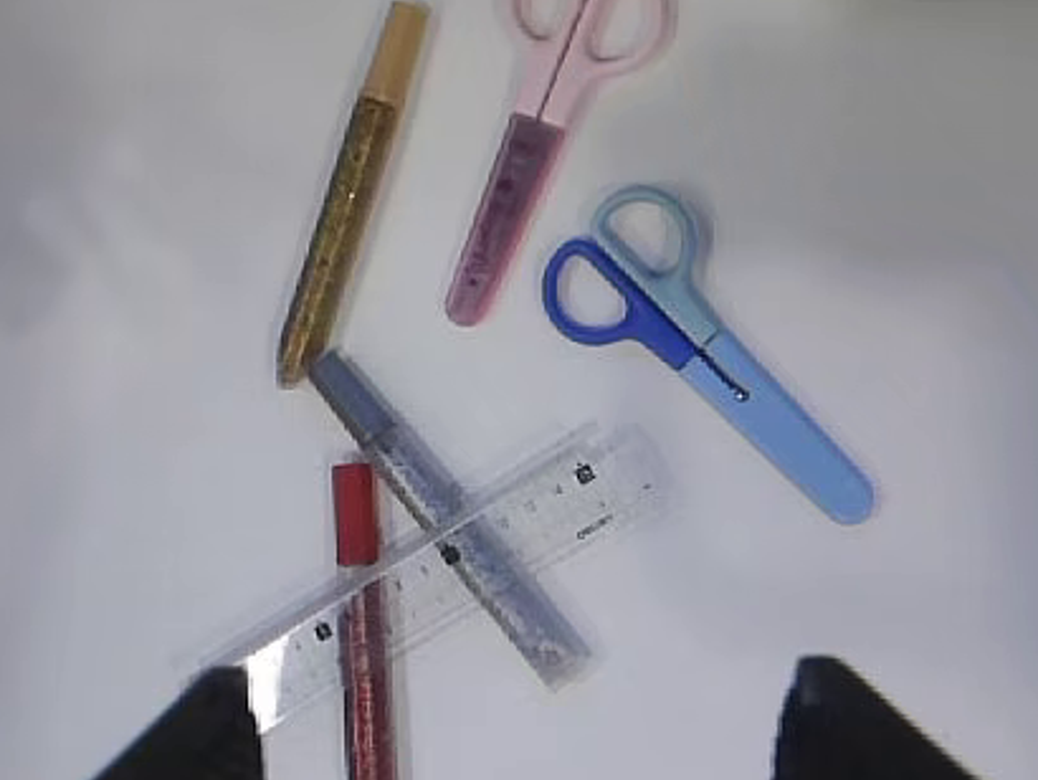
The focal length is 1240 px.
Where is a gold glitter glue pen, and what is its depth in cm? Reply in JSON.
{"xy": [378, 110], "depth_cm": 40.2}
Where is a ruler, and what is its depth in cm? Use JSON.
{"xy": [586, 490], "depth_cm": 37.8}
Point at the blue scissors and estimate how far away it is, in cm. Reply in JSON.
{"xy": [672, 320], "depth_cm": 38.0}
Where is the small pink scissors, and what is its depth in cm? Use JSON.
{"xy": [563, 64], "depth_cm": 39.6}
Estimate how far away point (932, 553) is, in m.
0.361
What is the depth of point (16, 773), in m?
0.448
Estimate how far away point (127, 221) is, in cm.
44.1
